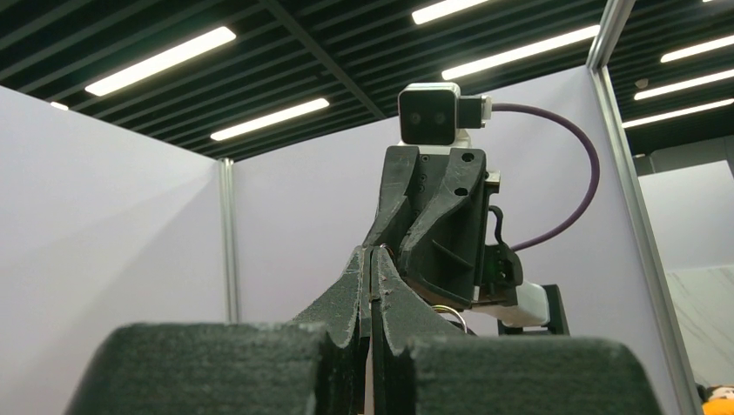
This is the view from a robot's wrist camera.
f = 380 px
(1) What is the range offset of point column 299, row 36 behind point column 315, row 251?
Solution: 155.6 cm
(2) What's the as-the-crow-flies distance from point column 299, row 36 to point column 393, row 209?
Solution: 268.8 cm
(3) Compute the depth of point column 160, row 202 in camera coordinates.
Solution: 94.4 cm
(4) Point column 261, row 309 or point column 393, row 209: which one is nearer the camera?
Solution: Point column 393, row 209
(5) what's the real distance point column 164, row 72 to point column 315, row 251
Solution: 261.9 cm
